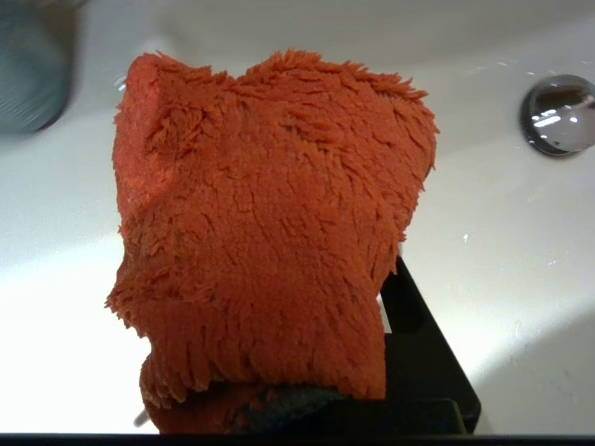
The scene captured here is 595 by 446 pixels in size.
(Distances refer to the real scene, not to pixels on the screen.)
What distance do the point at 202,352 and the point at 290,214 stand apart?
0.03 meters

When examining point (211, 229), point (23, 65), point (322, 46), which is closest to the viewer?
point (211, 229)

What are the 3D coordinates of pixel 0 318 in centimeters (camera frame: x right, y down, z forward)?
(-19.4, 6.3, 25.9)

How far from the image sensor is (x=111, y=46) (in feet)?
0.93

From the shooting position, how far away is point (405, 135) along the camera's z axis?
8.3 centimetres

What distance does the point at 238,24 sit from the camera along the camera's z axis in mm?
264

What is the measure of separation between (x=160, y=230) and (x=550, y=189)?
0.37 m

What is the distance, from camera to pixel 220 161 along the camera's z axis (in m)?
0.07

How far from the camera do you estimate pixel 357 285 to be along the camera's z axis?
6.6 cm

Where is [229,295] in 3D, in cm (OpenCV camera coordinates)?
(-1.1, 1.1, 6.3)

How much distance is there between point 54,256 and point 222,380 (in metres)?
0.25

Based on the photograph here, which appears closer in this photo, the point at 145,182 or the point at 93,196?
the point at 145,182

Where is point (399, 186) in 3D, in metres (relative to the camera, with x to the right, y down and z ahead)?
(0.020, -0.007, 0.079)

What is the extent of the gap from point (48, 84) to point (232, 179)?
243mm

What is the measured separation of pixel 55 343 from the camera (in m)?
0.26

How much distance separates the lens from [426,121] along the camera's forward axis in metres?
0.09

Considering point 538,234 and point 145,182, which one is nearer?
point 145,182

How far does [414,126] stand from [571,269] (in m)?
0.33

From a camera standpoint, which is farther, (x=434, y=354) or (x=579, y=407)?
(x=579, y=407)

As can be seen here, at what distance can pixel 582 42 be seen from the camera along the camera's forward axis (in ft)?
1.18

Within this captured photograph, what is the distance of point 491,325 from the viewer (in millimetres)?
322

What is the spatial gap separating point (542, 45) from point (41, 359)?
1.543ft

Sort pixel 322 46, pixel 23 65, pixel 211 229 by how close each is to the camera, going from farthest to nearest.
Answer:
1. pixel 322 46
2. pixel 23 65
3. pixel 211 229
